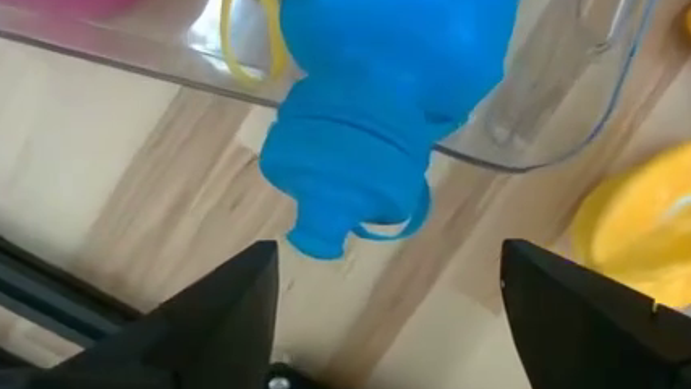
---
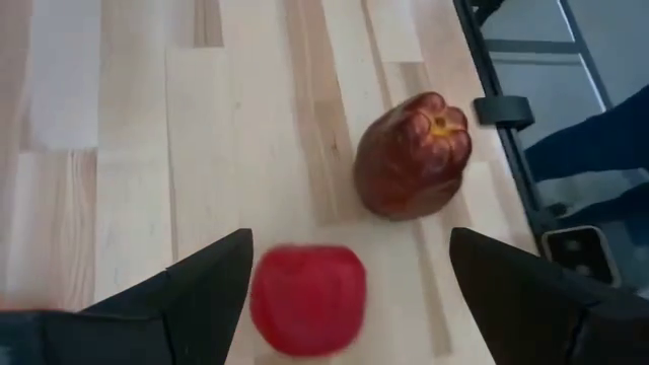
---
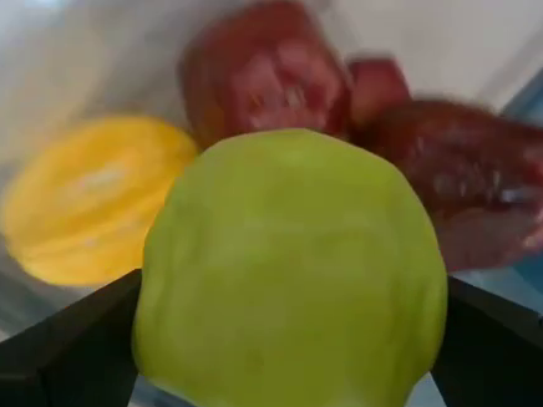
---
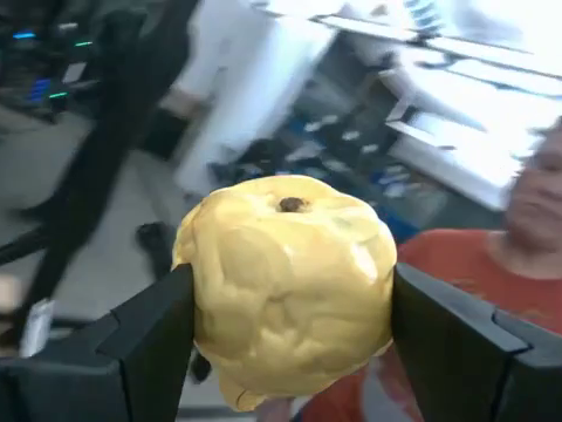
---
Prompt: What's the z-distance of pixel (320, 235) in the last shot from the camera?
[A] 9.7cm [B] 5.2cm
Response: [A]

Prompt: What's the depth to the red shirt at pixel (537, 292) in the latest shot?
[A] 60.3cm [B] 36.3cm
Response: [A]

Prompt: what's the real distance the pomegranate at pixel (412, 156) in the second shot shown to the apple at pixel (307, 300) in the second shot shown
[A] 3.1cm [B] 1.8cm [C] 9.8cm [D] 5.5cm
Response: [C]

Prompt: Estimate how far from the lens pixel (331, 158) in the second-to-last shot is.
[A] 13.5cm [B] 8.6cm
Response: [B]

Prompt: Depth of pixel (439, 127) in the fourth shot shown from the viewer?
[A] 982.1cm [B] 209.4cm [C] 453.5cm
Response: [C]

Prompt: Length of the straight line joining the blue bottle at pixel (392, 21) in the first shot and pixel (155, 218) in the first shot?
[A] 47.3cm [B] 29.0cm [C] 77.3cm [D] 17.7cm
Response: [D]

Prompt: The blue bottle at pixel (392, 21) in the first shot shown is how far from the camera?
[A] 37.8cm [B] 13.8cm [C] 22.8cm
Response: [B]

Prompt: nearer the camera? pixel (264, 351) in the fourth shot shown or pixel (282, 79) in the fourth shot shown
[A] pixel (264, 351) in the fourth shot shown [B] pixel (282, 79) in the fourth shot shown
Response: [A]

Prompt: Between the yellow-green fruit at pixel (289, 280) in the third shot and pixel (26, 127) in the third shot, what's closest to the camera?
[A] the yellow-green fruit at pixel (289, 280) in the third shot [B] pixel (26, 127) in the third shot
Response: [A]

